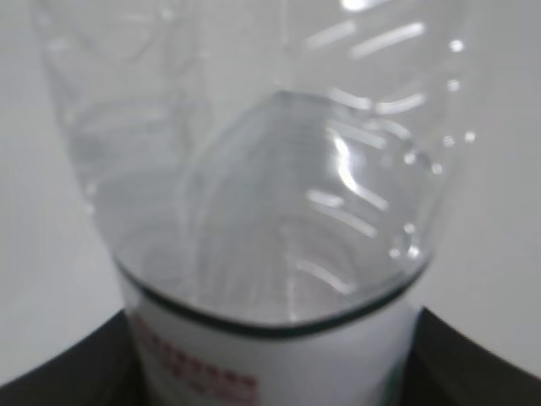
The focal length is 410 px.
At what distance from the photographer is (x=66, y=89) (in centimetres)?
31.9

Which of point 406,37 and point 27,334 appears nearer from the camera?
point 27,334

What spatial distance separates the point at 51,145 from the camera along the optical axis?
1.024ft

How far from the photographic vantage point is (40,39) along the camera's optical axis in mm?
296

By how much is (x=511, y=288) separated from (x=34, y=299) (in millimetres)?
343

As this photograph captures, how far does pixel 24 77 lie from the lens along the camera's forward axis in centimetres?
28.2

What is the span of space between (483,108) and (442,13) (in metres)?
0.094

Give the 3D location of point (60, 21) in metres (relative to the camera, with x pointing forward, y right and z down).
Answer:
(0.313, -0.159, -0.124)

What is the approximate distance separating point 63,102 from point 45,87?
0.020 meters

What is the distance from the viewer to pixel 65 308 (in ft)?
1.098

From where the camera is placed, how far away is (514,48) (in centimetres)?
36.2

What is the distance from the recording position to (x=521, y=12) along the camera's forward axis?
356 mm

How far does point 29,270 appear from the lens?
294 mm

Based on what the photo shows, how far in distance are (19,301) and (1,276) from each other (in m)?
0.026

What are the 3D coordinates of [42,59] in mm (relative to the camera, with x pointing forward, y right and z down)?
(299, -164, -91)

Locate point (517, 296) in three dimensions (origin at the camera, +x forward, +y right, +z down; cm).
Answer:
(29.9, 17.5, 7.8)

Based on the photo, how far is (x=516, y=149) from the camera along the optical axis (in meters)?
0.324

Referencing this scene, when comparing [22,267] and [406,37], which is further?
[406,37]

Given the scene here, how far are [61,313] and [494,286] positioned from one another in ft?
1.079

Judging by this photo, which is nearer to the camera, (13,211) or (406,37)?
(13,211)

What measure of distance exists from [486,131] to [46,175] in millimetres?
338
